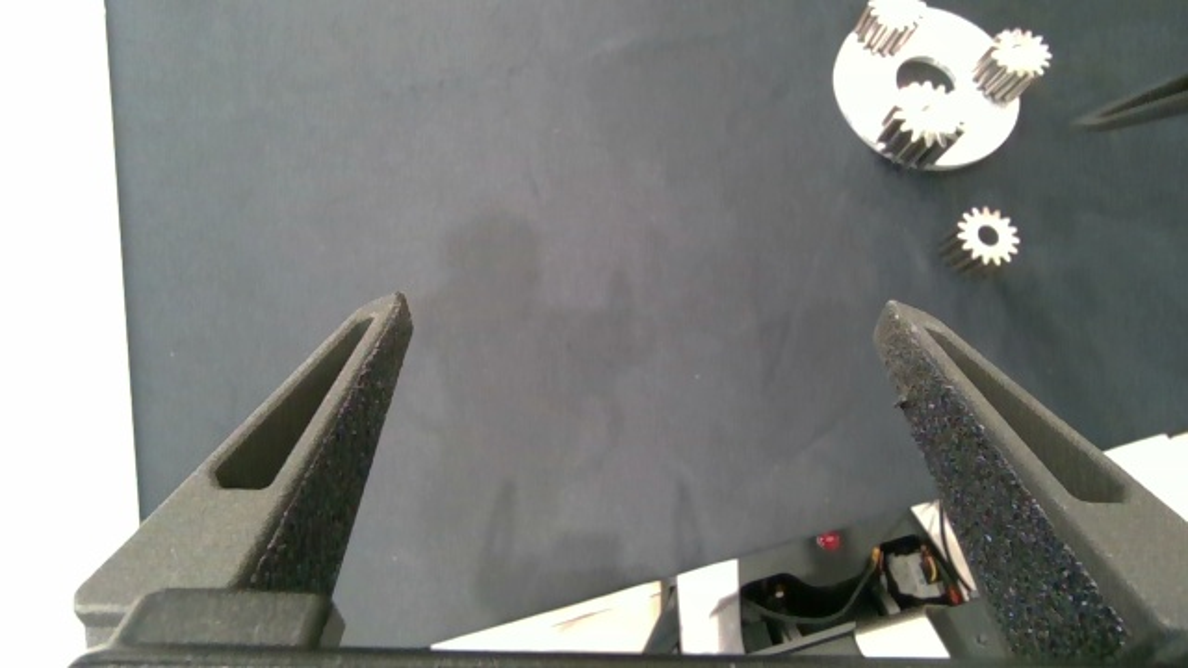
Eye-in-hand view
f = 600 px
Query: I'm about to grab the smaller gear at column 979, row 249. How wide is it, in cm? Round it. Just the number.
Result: 4
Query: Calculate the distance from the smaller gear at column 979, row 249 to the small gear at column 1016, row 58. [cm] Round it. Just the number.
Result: 15
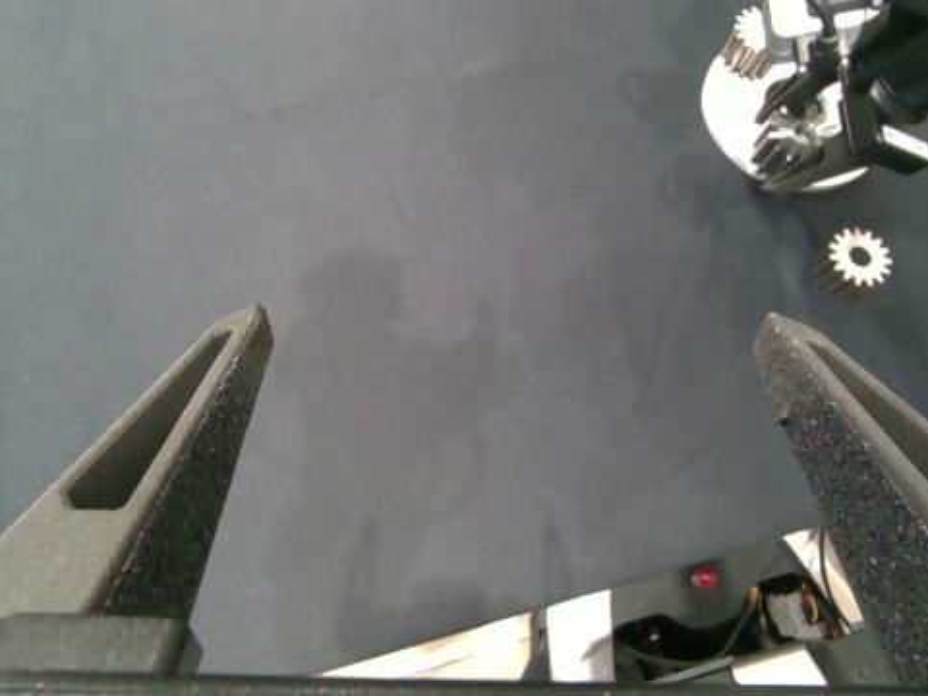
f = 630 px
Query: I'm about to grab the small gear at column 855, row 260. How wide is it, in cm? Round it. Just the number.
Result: 4
